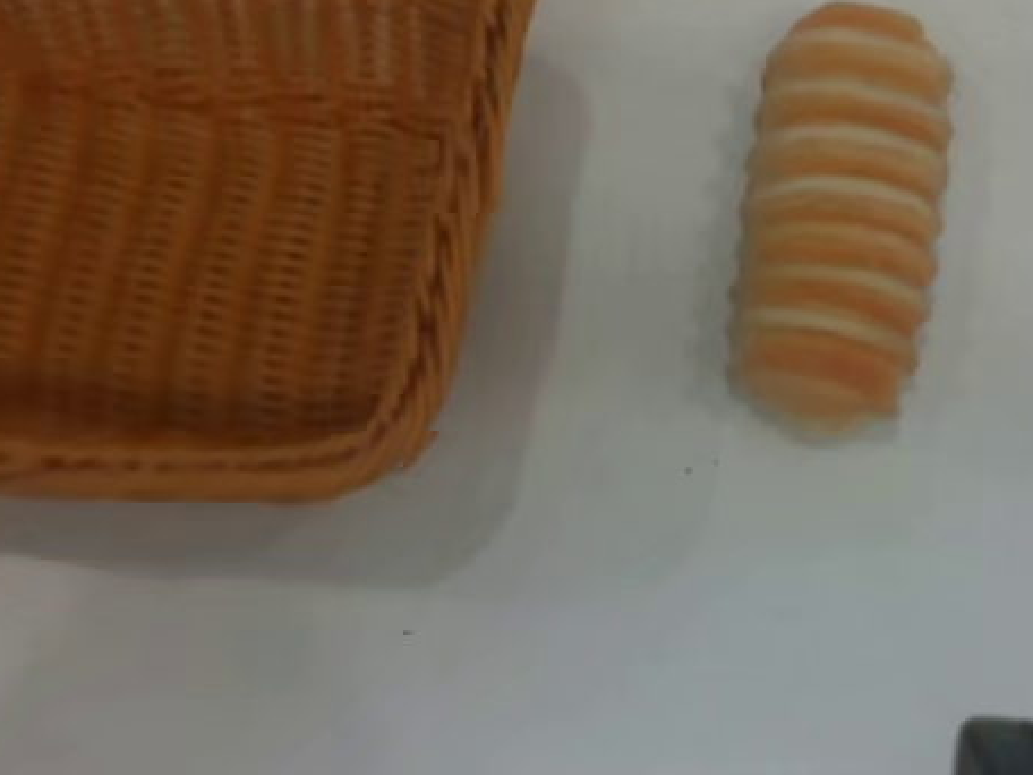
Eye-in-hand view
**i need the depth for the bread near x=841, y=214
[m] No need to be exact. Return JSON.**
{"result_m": 0.42}

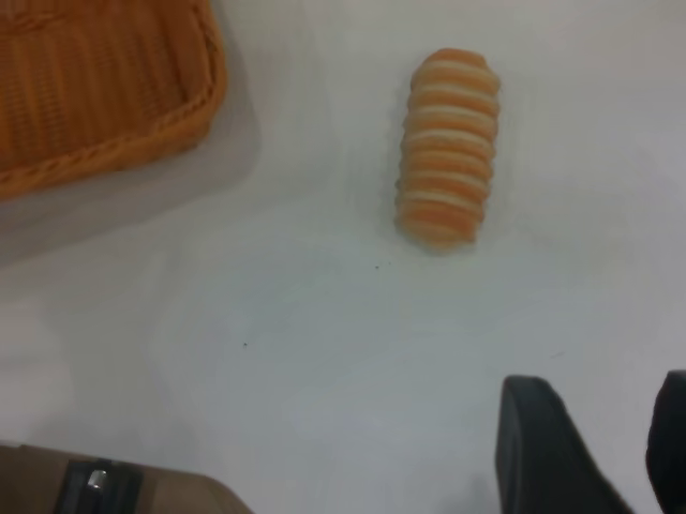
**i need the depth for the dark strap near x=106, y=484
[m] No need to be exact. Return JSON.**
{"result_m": 0.42}

